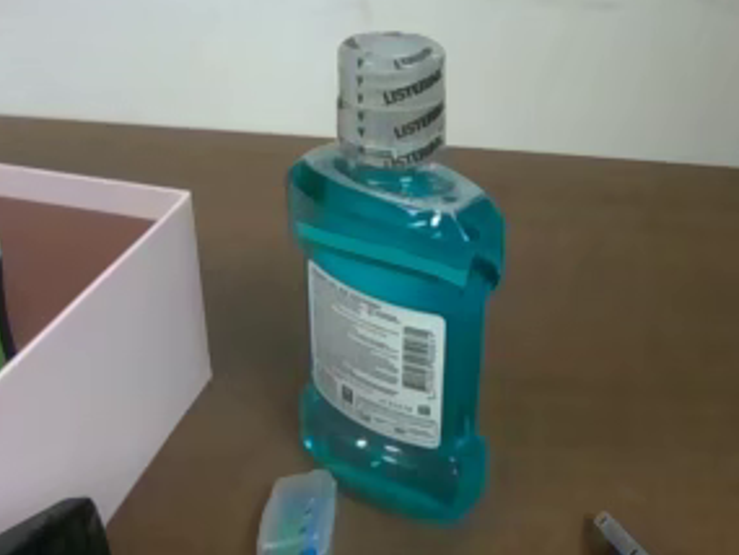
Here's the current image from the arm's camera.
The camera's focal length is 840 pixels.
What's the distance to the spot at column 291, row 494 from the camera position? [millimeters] 323
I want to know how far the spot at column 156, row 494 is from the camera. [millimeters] 339
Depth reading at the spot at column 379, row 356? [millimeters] 285
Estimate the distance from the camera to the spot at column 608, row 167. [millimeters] 600
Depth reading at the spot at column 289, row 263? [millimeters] 481
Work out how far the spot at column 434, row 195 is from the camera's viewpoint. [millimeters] 255
